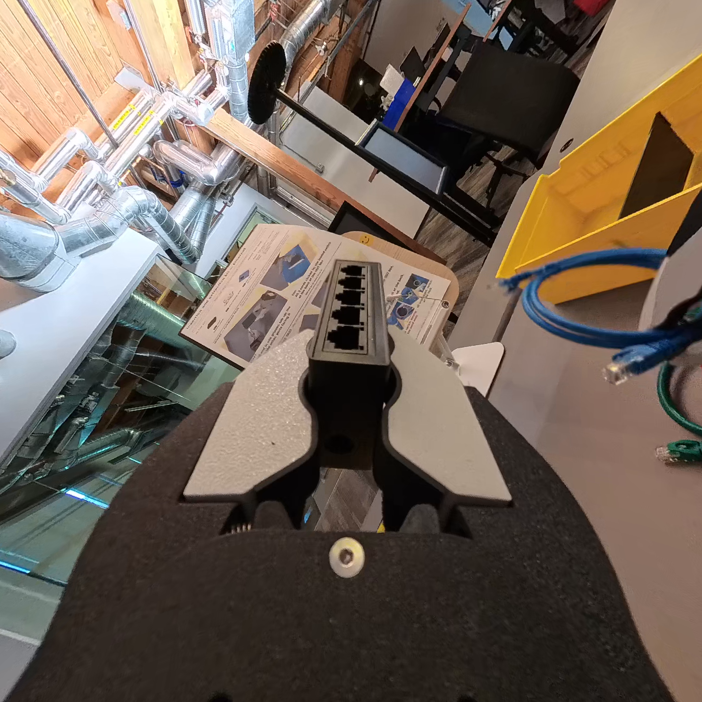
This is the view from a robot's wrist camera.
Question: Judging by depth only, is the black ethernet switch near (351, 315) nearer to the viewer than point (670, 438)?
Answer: yes

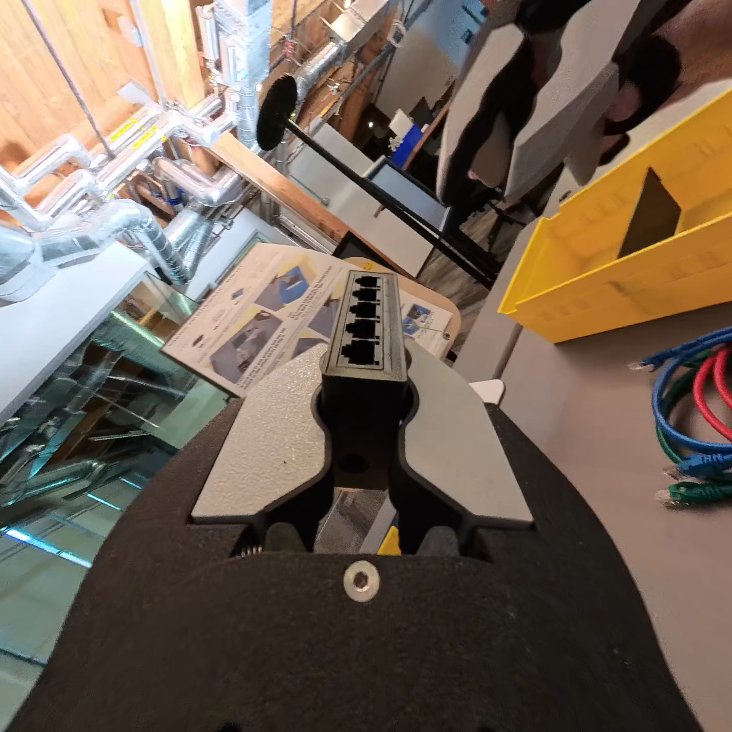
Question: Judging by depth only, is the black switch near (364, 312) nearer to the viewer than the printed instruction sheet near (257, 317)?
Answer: yes

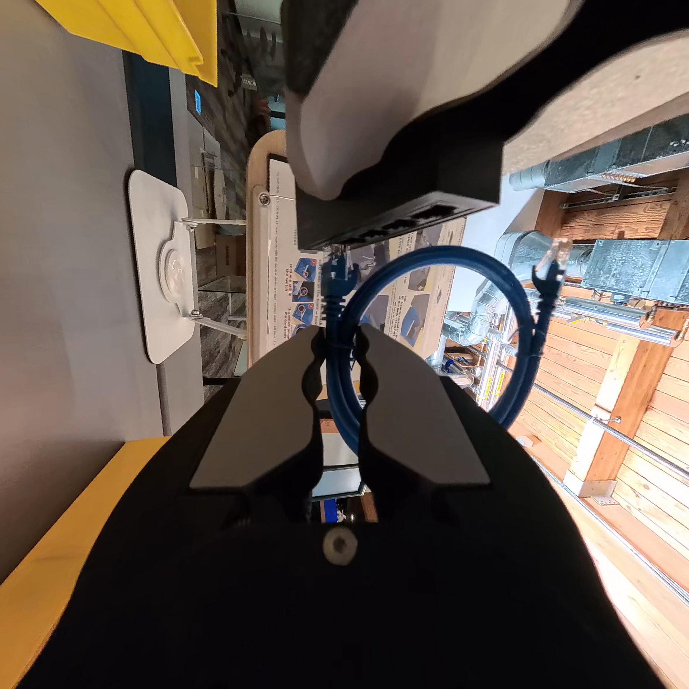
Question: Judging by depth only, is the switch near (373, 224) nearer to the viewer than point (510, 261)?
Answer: yes

